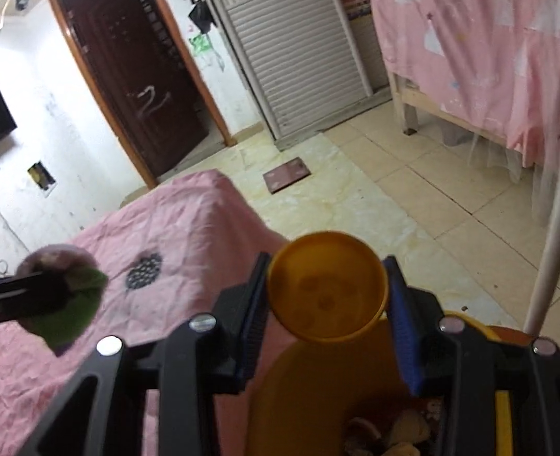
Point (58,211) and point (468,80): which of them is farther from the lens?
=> Farther: point (58,211)
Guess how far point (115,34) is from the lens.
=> Roughly 218 cm from the viewpoint.
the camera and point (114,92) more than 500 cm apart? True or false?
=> false
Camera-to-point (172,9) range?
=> Somewhere near 193 cm.
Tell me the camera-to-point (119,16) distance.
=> 215 cm or so.
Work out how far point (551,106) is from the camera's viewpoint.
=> 60 cm, roughly.
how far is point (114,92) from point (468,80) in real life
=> ~259 cm
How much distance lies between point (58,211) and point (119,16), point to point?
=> ~180 cm
